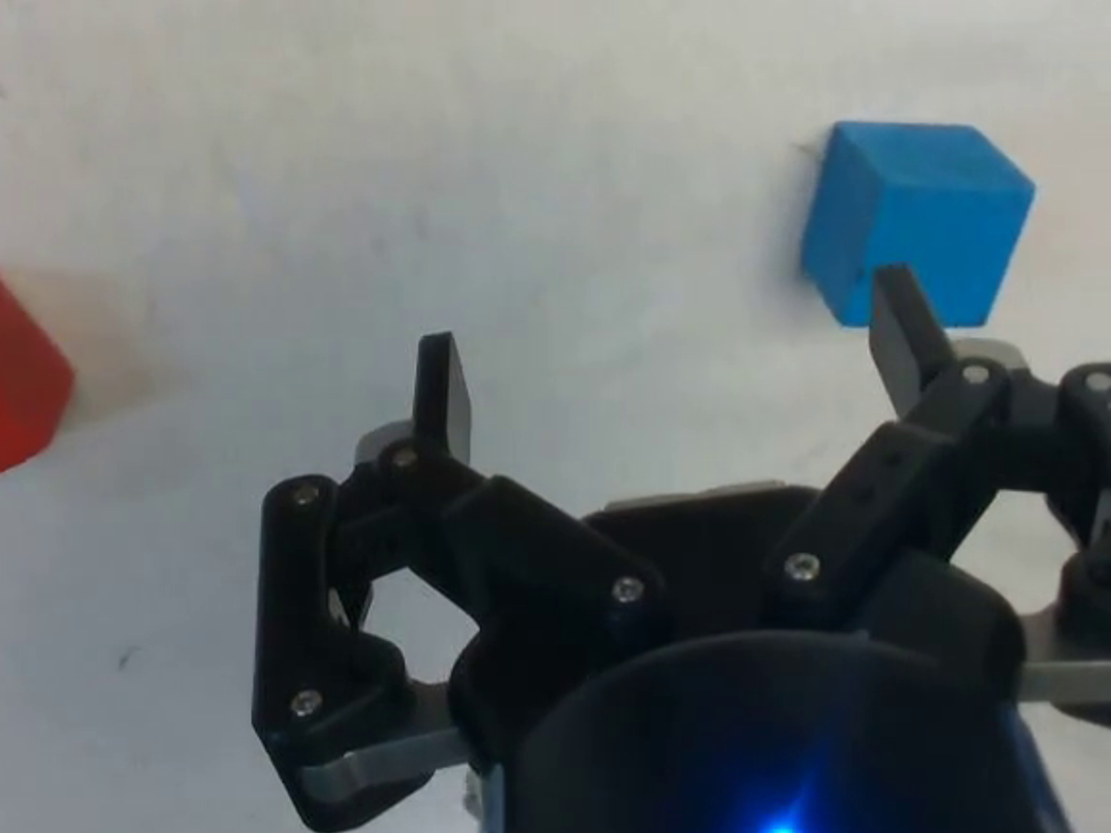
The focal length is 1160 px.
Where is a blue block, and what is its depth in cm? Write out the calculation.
Location: (925, 196)
Edge pixels: (809, 222), (1022, 229)
Span in the image = sqrt((1022 - 809)**2 + (229 - 222)**2) = 213 px
Actual span ~ 6.7 cm
Distance from the camera = focal length * actual span / span in the image = 1160 * 6.7 / 213 = 36.5 cm
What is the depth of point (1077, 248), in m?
0.425
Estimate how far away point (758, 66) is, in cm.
37.0
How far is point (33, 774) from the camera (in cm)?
55.1
